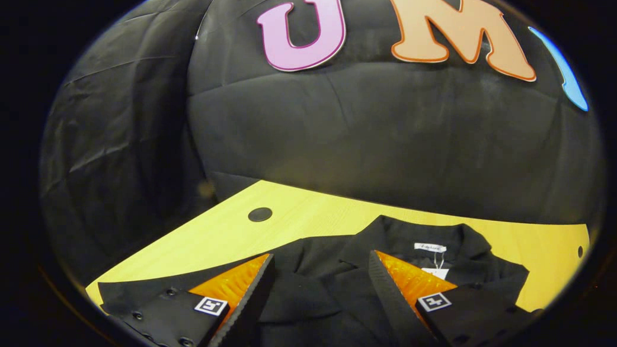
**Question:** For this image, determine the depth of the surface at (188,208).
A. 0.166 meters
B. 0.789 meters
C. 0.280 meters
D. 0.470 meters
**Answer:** B

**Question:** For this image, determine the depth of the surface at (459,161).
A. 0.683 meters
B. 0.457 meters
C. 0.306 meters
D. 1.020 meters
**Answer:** C

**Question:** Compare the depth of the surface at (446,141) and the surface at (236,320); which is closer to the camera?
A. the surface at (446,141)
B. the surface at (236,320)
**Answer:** B

